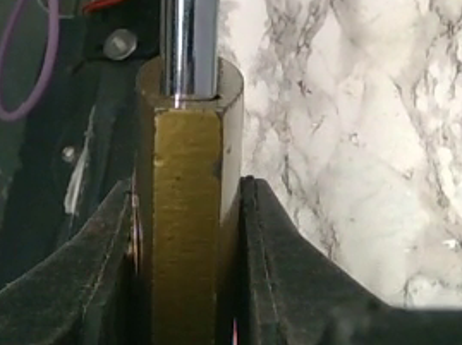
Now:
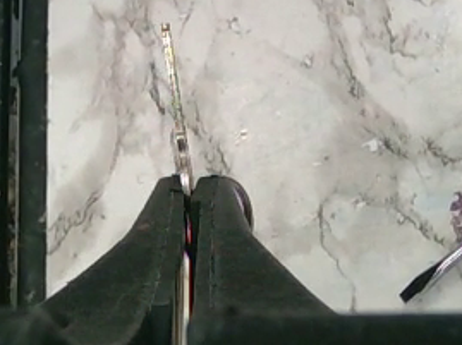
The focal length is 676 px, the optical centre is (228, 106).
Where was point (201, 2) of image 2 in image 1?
[330, 117]
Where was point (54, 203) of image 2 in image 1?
hidden
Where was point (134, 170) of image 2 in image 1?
hidden
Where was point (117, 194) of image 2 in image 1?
hidden
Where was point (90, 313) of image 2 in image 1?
on the gripper
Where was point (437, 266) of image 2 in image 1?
out of view
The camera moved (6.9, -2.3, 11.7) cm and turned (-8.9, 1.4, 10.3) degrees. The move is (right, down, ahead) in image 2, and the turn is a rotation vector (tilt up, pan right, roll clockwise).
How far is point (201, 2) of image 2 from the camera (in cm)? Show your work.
Same point in image 1: (330, 117)
Lens distortion: small
Without the rotation = (330, 117) rotated by (8.9, -1.4, -10.3) degrees = (305, -5)
Shift in x = 305 - 201 = 104 px
Pixels from centre = 305 - 228 = 77 px
Depth = (focal length * move right - pixels from centre * move ahead) / shift = (676 * 6.9 - 77 * 11.7) / 104 = (4664.4 - 900.9) / 104 = 3763.5 / 104 = 36.2 cm
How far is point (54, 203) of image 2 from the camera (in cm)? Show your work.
Same point in image 1: hidden, so can't triangulate
Estimated depth: about 35.9 cm
